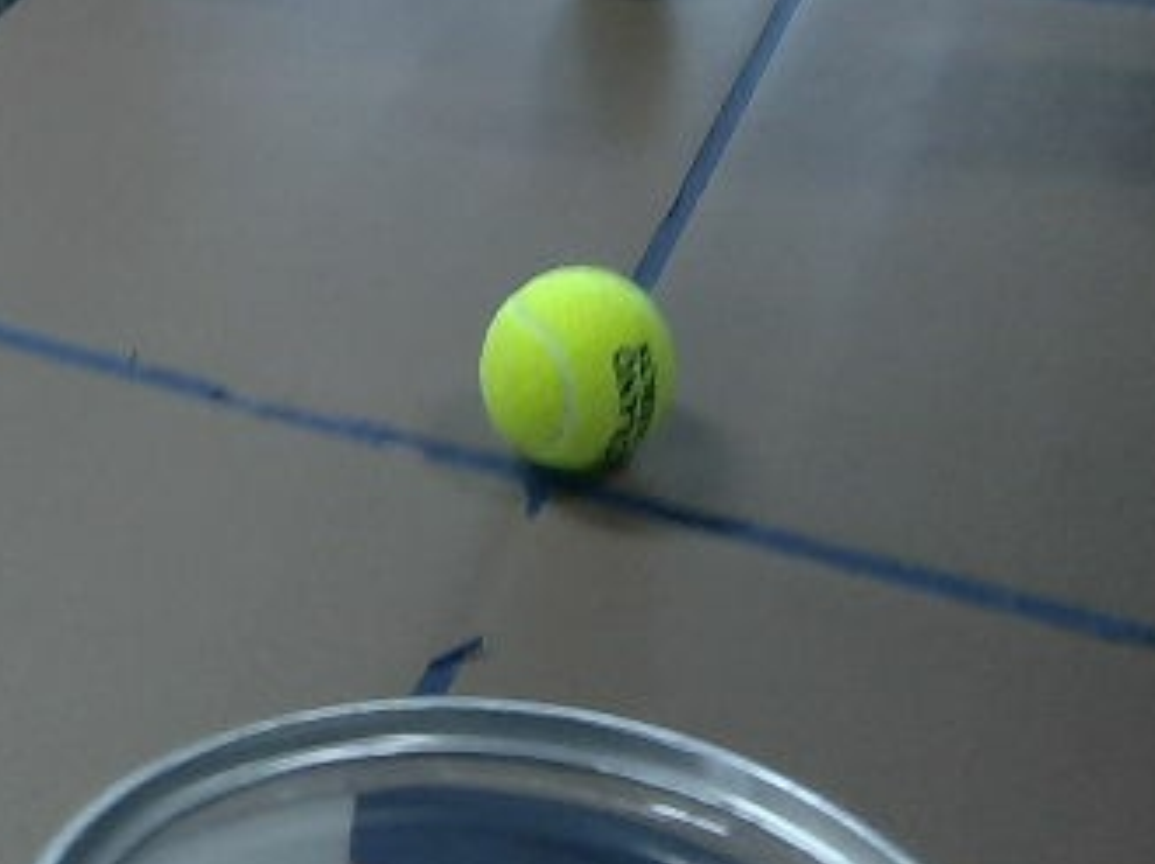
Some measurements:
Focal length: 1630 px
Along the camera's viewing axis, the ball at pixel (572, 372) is 558 millimeters out.
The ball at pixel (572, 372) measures 67 millimeters across.
